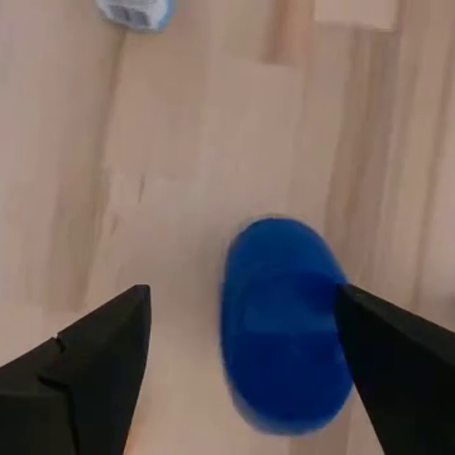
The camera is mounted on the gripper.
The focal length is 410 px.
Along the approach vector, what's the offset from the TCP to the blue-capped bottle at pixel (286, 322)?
0.6 cm

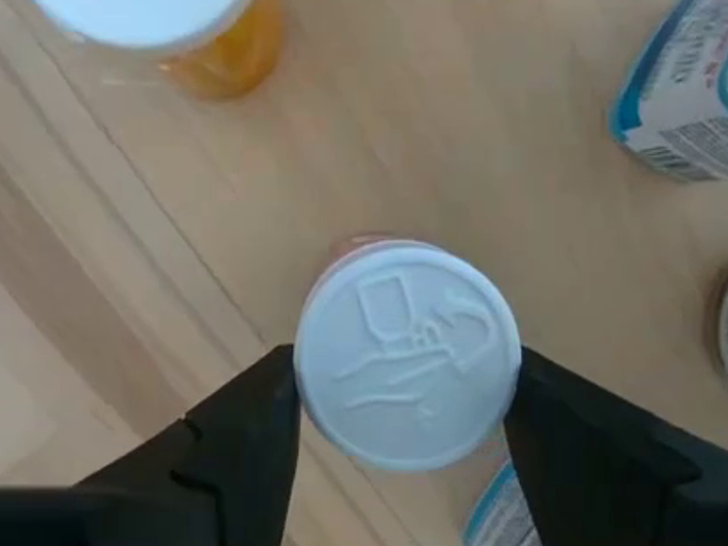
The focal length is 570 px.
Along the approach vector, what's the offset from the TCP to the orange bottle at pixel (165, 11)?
1.4 cm

